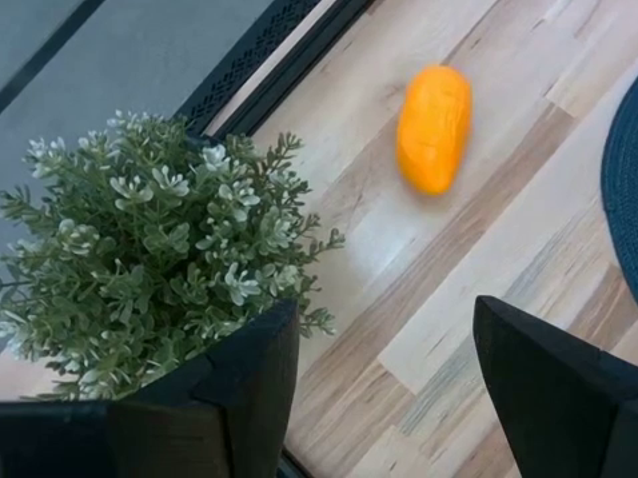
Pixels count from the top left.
If you packed items into a bag while scanning the picture left to right, would the orange pepper at (x=435, y=119) go in after the bushy potted plant at (x=174, y=243)?
yes

If something is placed just left of the orange pepper at (x=435, y=119) in the picture, is it on the side of the orange pepper at (x=435, y=119) that faces the bushy potted plant at (x=174, y=243)?
yes

When a scanner sweeps this picture from top to bottom, does it reach the bushy potted plant at (x=174, y=243) later than the orange pepper at (x=435, y=119)?
yes

Sorting items by how far they are from the camera, farthest first, does the bushy potted plant at (x=174, y=243) come after the orange pepper at (x=435, y=119)?
yes

Moving straight from the camera at a steady speed, which of the orange pepper at (x=435, y=119) or the bushy potted plant at (x=174, y=243) would be reached later?
the orange pepper

